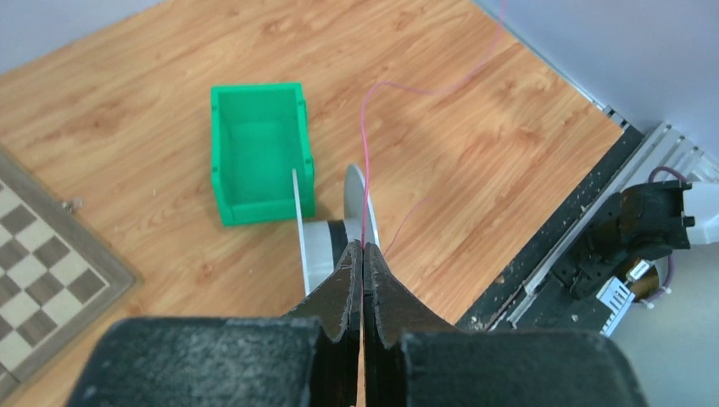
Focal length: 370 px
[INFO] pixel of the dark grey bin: Not visible.
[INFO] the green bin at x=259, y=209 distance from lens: 18.5 in.
